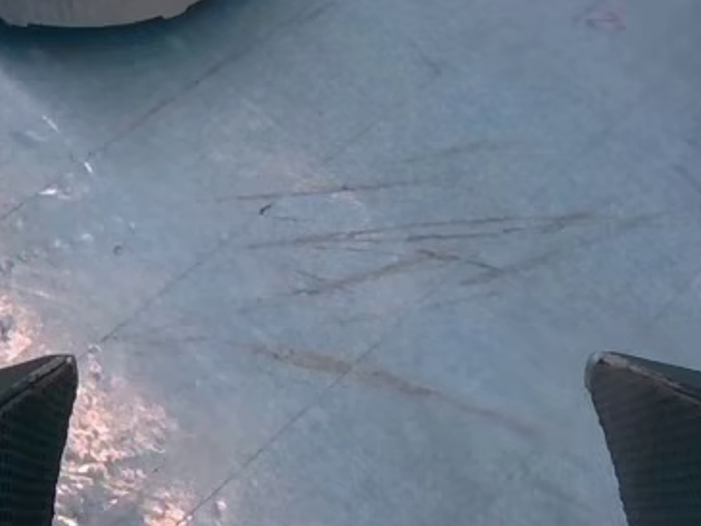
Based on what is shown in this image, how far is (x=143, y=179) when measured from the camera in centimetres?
16.3

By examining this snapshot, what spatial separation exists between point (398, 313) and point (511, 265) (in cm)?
2.8

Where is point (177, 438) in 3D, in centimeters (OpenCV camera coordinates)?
(-3.2, 3.3, 13.7)

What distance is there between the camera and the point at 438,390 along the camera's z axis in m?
0.15

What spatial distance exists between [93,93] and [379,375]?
3.62 inches

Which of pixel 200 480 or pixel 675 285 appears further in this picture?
pixel 675 285

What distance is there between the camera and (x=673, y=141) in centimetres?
19.0

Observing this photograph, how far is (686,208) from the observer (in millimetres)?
182

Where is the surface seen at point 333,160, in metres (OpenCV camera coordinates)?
(-0.004, -0.023, 0.173)

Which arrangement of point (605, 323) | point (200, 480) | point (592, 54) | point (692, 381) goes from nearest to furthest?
point (692, 381) < point (200, 480) < point (605, 323) < point (592, 54)

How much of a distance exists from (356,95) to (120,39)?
0.191 feet

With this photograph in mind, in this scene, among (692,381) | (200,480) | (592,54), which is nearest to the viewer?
(692,381)

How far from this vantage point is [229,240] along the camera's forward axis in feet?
0.52

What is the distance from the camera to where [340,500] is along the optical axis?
137mm

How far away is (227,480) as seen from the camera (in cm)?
13.5

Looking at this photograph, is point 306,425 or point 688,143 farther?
point 688,143

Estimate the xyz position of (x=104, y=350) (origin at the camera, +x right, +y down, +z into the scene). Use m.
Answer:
(-0.048, 0.017, 0.143)

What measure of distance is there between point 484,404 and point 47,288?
90mm

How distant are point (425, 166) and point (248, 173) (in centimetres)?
4.0

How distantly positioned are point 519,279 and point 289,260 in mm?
49

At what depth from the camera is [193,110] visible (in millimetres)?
174

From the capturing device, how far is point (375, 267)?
162mm
